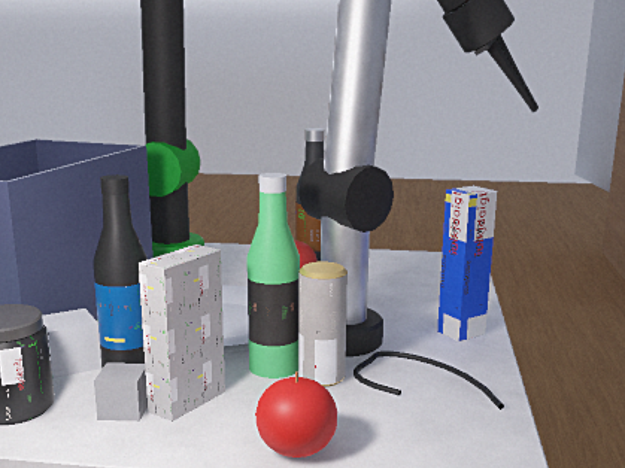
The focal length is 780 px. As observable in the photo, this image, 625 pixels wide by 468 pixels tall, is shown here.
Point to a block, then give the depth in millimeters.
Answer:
(73, 342), 891 millimeters

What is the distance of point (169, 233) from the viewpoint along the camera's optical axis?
131.6cm

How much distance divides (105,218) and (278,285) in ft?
0.666

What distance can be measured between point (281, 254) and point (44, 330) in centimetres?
26.3

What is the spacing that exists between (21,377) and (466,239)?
1.769 ft

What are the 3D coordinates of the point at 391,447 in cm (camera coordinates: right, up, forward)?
(7.6, -20.6, 74.7)

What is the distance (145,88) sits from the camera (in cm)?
126.9

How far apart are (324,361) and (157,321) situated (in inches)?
7.82

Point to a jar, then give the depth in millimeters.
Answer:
[6, 364], 758 millimeters

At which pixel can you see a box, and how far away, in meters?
(466, 261), 0.980 meters

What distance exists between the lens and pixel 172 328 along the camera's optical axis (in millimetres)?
770

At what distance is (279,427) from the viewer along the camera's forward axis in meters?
0.695

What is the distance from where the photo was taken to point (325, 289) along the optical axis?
2.757ft

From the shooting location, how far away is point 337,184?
910 millimetres

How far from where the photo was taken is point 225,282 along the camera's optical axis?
1.234 metres

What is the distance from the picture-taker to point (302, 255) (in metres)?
1.183

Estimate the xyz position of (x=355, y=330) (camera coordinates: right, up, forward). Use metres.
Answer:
(0.053, -0.117, 0.949)
